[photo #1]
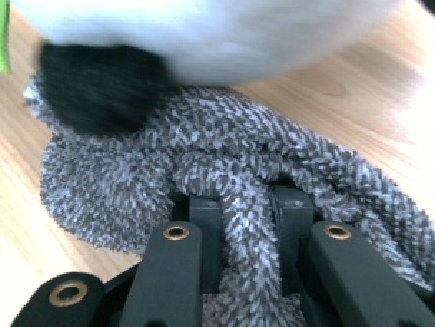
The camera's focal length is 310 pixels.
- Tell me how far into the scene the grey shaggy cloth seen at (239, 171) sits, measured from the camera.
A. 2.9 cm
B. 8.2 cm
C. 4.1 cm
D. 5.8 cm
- B.
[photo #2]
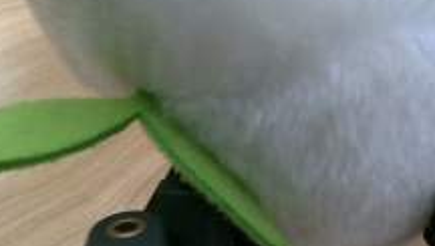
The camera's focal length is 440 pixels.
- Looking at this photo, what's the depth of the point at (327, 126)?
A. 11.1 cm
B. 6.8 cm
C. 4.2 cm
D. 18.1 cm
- B.
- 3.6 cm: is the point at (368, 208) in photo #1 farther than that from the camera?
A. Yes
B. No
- A.
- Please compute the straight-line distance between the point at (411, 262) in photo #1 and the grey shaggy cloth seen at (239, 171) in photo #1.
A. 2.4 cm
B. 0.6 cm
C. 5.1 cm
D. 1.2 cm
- C.
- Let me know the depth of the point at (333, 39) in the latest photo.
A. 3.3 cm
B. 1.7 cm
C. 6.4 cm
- C.
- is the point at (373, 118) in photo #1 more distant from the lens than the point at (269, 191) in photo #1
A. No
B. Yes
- B.
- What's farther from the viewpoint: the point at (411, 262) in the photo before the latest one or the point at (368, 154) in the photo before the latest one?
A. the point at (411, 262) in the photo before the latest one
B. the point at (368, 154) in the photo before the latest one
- B.
